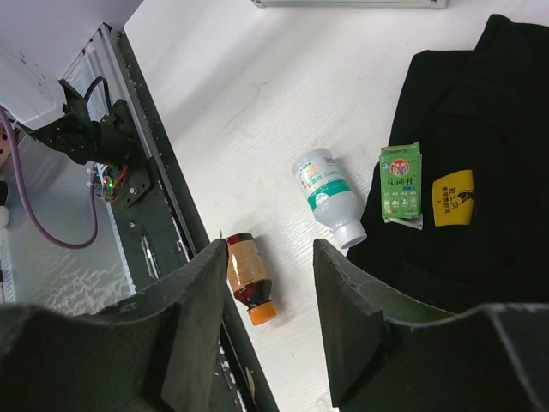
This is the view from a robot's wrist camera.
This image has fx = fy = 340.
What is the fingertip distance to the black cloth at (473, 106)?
Looks like 231mm.

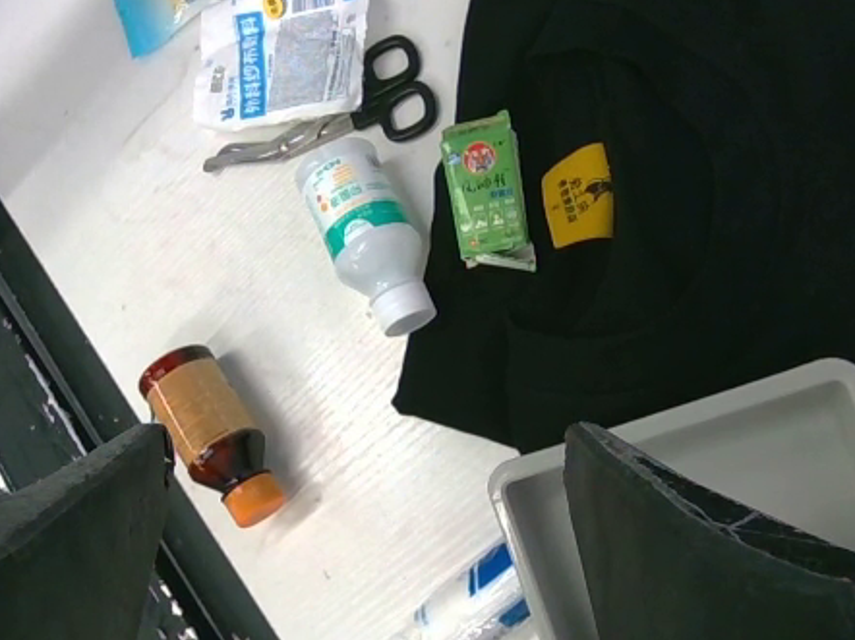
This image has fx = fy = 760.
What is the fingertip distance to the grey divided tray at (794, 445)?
Looks like 230mm.

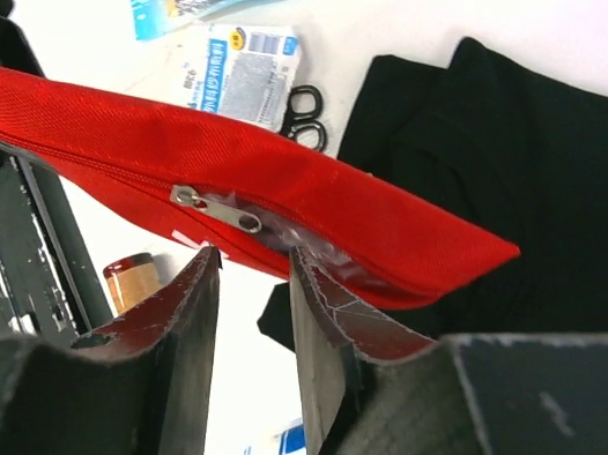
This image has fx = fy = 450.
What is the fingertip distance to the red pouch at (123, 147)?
Looks like 54mm.

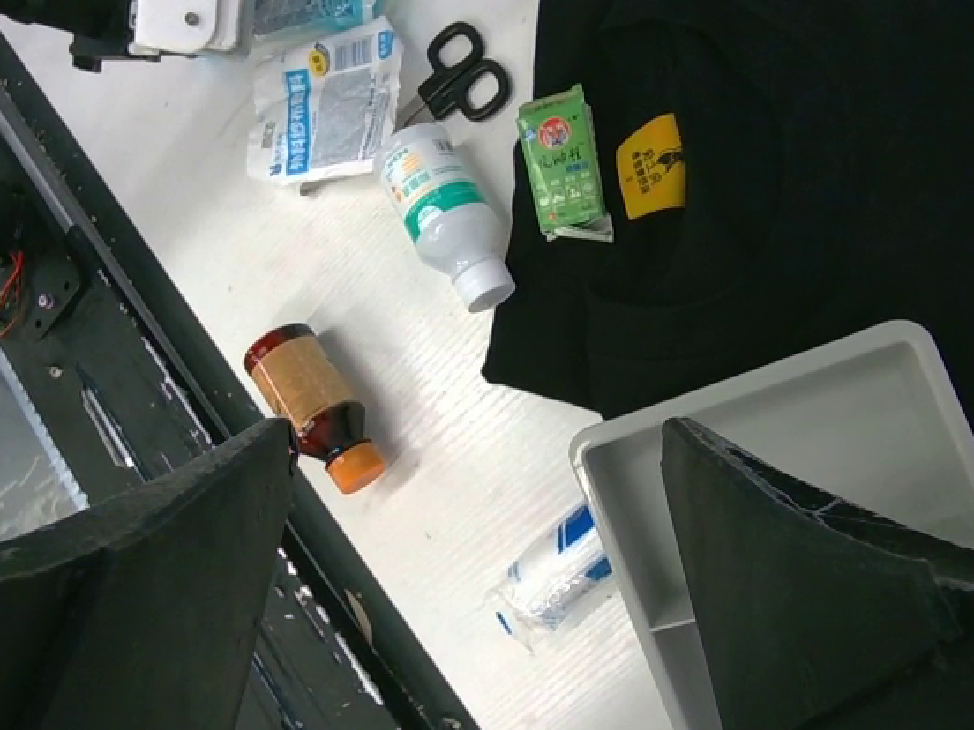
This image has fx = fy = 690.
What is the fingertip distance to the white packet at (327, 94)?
Looks like 325mm.

